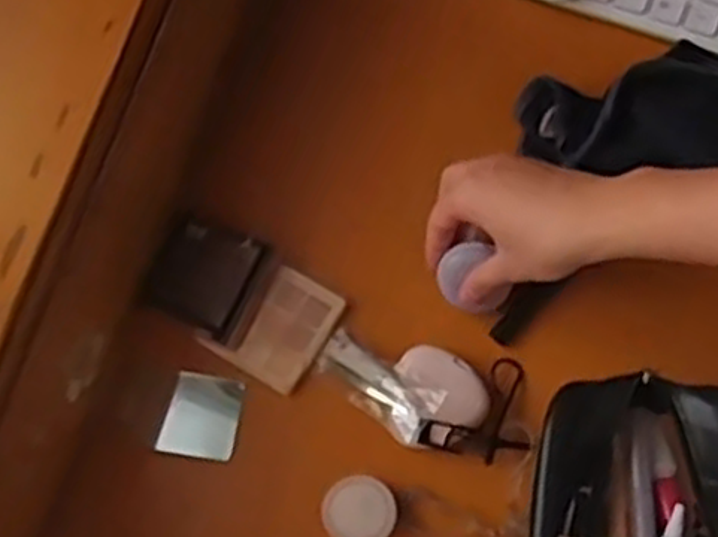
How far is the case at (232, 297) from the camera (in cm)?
64.5
